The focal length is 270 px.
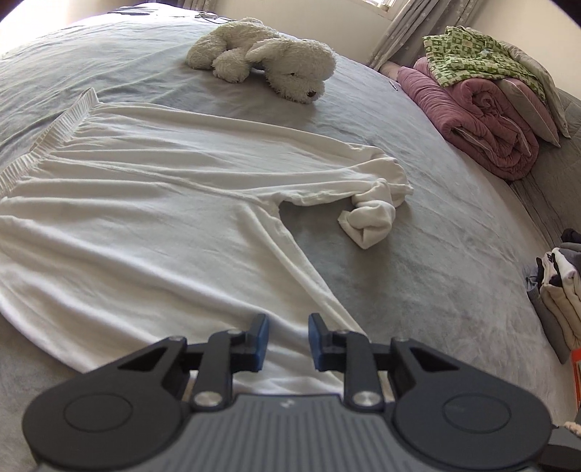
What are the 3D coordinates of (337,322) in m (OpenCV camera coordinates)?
(0.035, 0.045, 0.182)

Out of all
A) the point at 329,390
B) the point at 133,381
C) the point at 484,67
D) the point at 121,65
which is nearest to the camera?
the point at 133,381

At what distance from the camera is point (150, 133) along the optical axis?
9.30 inches

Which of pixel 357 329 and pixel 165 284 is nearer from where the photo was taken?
pixel 165 284

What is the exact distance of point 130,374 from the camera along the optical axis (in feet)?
0.206

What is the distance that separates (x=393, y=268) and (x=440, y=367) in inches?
7.34

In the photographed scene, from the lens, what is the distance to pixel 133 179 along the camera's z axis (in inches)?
7.67

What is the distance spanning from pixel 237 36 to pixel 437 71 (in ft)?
2.620

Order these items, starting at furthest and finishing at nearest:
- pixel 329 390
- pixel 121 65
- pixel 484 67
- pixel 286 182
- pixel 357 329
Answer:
pixel 484 67
pixel 121 65
pixel 286 182
pixel 357 329
pixel 329 390

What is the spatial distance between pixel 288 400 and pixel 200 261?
0.135 metres

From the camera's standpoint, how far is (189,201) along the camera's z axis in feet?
0.662

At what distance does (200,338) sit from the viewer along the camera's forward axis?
0.488 ft

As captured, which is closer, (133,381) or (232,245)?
(133,381)

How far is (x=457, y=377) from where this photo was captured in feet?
0.200

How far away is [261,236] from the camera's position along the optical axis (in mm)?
203

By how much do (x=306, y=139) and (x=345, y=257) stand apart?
0.174m

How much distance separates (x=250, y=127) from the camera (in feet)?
0.977

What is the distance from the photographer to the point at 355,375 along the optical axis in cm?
7.3

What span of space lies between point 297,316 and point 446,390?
0.423 feet

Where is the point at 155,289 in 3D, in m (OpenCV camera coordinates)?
(-0.082, 0.021, 0.154)

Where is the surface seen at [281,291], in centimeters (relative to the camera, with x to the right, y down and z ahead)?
(-0.4, 2.4, 18.9)

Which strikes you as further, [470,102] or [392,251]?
[470,102]

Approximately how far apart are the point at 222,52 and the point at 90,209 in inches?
16.00
